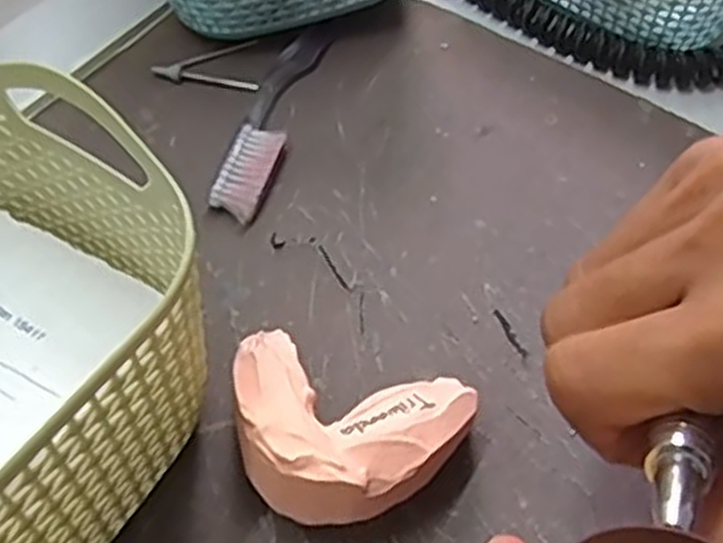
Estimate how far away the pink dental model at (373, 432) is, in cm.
23.5
